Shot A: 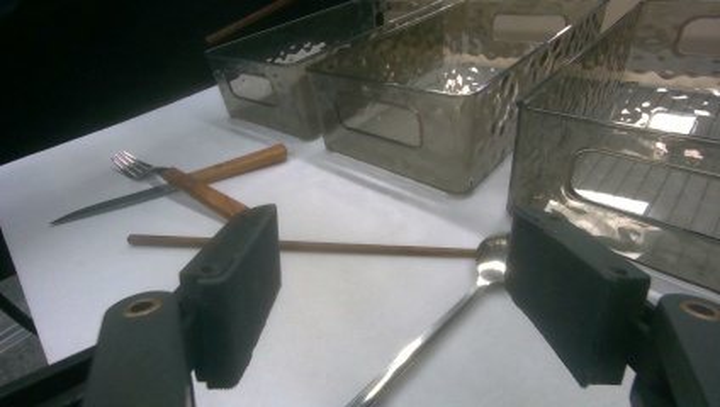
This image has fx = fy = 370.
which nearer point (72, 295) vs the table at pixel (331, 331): the table at pixel (331, 331)
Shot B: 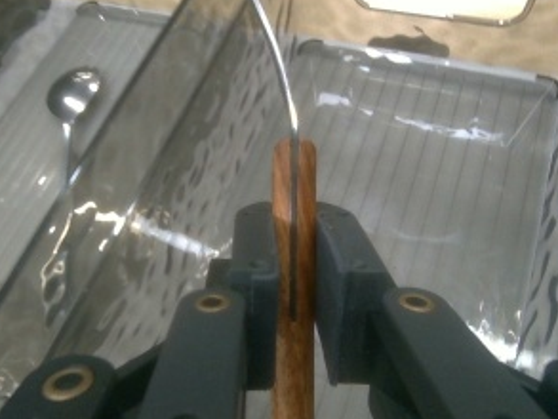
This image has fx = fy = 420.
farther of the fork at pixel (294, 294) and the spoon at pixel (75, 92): the spoon
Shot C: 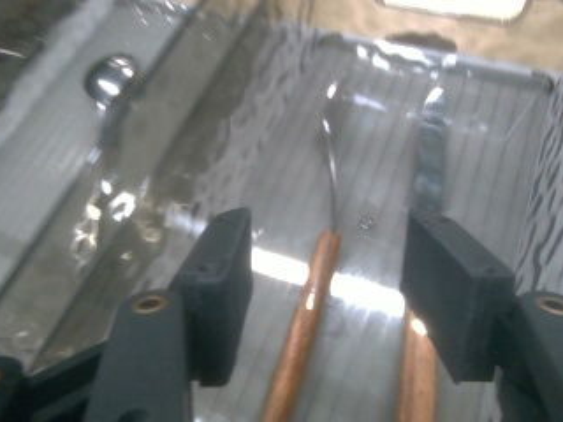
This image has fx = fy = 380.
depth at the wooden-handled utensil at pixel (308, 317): 18.3 cm
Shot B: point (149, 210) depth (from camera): 15.3 cm
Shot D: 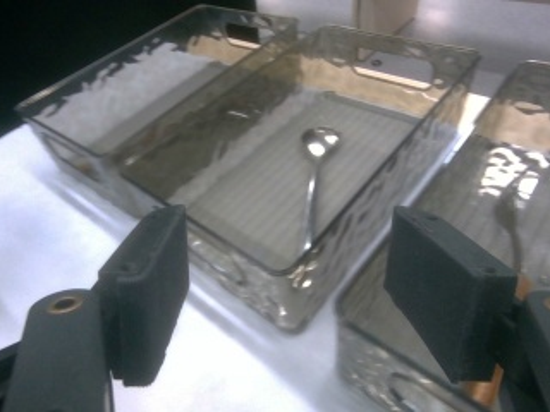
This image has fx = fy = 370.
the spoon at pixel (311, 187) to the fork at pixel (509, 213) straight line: 15.1 cm
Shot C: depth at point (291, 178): 22.4 cm
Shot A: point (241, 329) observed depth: 7.2 cm
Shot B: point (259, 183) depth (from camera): 22.9 cm
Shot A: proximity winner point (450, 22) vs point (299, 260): point (299, 260)
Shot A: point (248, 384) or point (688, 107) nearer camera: point (248, 384)
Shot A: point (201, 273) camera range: 6.6 cm
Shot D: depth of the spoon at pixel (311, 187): 32.7 cm
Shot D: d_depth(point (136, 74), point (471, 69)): 13.2 cm
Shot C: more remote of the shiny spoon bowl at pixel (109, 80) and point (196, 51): the shiny spoon bowl at pixel (109, 80)
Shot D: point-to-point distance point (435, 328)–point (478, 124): 21.8 cm
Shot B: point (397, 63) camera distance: 25.3 cm
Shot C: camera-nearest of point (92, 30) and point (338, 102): point (338, 102)
